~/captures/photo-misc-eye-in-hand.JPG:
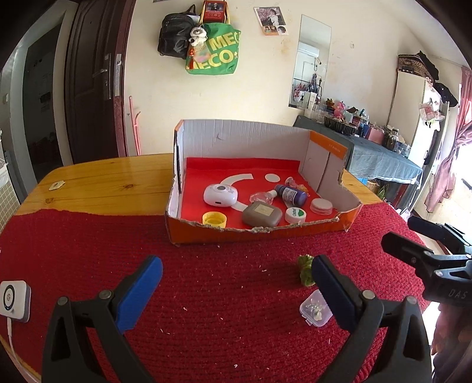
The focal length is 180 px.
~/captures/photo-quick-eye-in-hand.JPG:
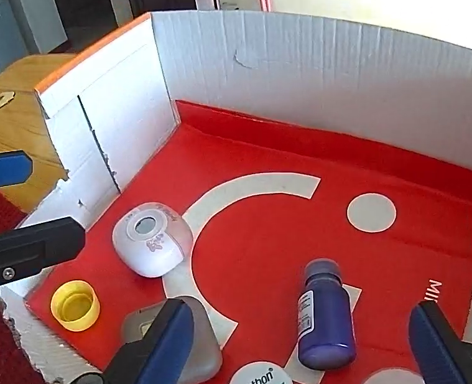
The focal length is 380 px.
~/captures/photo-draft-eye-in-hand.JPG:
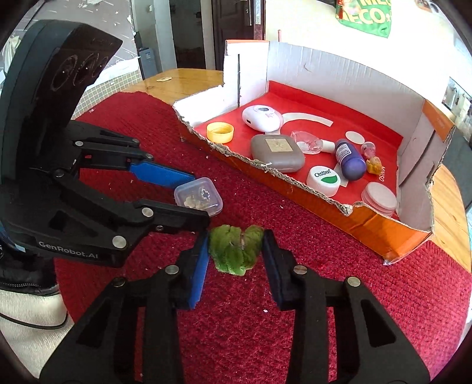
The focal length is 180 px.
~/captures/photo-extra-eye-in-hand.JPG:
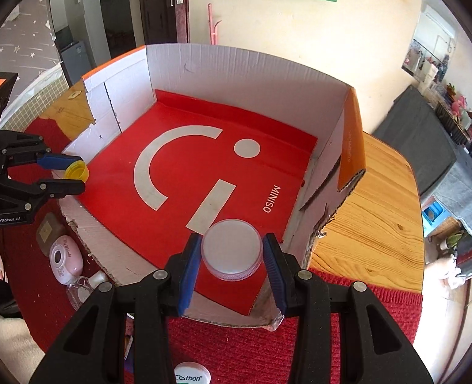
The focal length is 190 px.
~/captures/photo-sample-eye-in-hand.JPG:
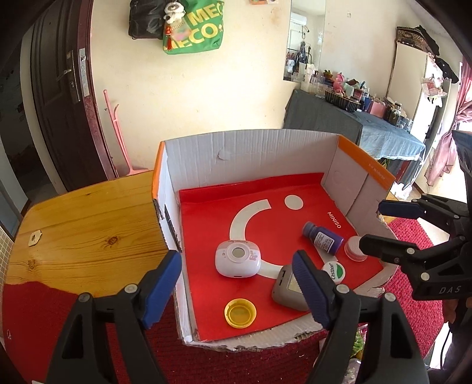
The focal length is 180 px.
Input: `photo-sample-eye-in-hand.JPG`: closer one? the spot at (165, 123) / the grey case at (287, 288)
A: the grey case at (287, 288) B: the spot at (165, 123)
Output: A
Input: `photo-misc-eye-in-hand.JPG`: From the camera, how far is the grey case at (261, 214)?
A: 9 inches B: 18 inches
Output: A
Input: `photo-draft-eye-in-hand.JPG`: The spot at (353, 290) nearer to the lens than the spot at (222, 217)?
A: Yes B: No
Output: A
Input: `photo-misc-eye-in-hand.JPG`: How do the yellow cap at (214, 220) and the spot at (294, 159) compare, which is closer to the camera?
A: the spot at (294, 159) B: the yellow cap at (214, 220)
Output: B
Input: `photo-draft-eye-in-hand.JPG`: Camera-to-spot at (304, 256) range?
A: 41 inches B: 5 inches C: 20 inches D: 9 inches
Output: B
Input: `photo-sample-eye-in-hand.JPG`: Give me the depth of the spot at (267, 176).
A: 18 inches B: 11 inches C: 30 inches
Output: B
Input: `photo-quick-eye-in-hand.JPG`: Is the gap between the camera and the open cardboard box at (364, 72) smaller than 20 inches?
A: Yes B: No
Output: A
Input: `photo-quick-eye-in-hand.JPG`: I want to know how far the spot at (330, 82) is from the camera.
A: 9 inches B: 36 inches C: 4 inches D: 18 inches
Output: A
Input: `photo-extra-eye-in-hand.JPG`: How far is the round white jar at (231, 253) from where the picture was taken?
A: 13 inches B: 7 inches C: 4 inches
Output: C
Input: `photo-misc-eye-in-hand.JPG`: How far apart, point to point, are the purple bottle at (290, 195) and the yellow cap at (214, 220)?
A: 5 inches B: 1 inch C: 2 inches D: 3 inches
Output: A
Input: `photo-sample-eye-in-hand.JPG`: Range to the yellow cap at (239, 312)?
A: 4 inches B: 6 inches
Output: B
